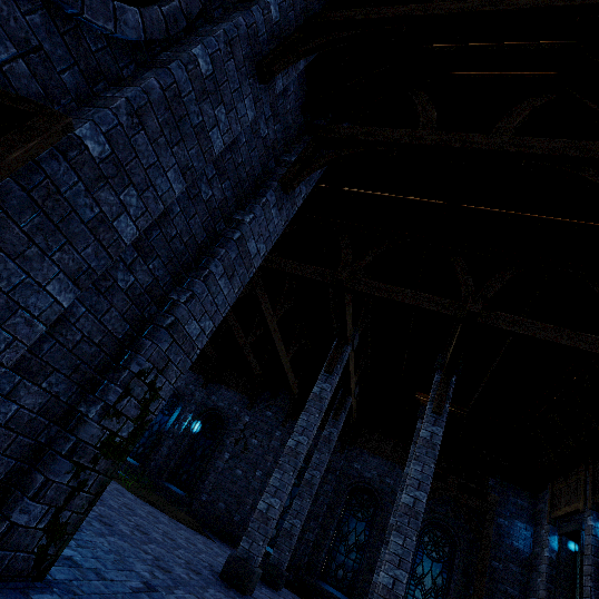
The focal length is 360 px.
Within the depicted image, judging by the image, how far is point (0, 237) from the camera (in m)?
2.21

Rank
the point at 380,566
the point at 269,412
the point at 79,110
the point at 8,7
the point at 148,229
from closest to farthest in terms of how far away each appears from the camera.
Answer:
the point at 8,7, the point at 79,110, the point at 148,229, the point at 380,566, the point at 269,412

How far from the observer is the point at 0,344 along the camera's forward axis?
2391mm

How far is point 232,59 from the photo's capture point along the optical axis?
371cm

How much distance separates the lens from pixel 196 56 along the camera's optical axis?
10.7 ft

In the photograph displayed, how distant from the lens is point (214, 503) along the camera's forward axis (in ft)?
52.6

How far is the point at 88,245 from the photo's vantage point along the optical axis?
2.79m

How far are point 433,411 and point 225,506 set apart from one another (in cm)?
1124

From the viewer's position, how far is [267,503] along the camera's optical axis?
8.86 m

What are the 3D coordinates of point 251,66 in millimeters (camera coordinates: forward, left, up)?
(4015, 568, 2692)

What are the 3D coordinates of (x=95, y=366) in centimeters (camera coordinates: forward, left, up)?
(352, 208, -68)

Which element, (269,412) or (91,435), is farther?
(269,412)

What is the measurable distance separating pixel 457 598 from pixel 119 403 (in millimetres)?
15229

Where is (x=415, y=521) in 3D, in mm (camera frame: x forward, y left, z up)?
(8314, -2585, -4988)

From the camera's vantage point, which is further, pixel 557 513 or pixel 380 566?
pixel 557 513

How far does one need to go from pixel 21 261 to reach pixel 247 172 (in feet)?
10.8

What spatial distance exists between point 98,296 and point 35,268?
894 mm

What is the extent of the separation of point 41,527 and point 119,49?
429cm

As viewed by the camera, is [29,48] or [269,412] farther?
[269,412]

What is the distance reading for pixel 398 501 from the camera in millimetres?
12071

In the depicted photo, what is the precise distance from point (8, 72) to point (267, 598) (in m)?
11.5

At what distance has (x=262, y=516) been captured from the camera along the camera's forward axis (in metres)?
8.71

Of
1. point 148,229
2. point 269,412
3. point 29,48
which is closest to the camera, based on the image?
point 29,48
